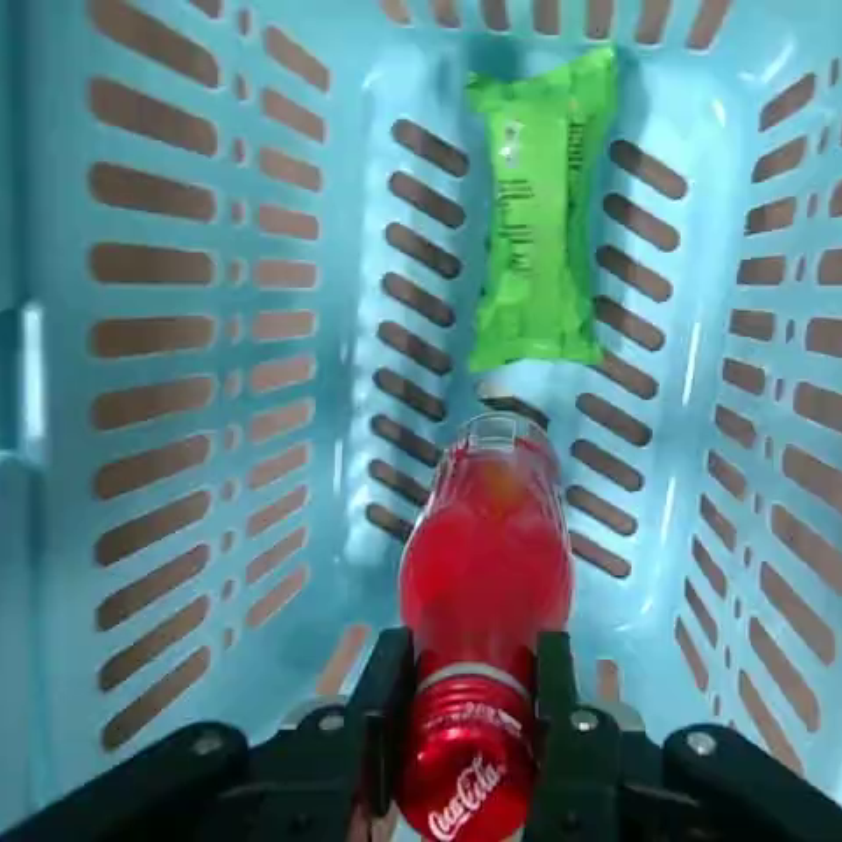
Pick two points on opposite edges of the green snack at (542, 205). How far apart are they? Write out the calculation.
True size ≈ 11.3 cm
Edge pixels: (542, 73), (544, 360)
Size in pixels = √((544 - 542)² + (360 - 73)²) = 287 px
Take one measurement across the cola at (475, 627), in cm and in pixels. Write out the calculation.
True size ≈ 3.7 cm
Edge pixels: (409, 627), (560, 627)
Size in pixels = 560 - 409 = 151 px
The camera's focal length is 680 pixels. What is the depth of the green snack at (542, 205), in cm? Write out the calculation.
Depth = focal length × true size / size in pixels = 680 × 11.3 / 287 = 26.8 cm
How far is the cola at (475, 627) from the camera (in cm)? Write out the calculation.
Depth = focal length × true size / size in pixels = 680 × 3.7 / 151 = 16.7 cm
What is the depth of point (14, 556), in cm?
15.8
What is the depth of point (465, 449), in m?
0.228
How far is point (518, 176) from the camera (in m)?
0.254
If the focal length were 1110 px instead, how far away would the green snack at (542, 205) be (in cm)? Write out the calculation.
Depth = focal length × true size / size in pixels = 1110 × 11.3 / 287 = 43.7 cm
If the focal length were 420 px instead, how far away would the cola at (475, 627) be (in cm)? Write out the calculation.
Depth = focal length × true size / size in pixels = 420 × 3.7 / 151 = 10.3 cm
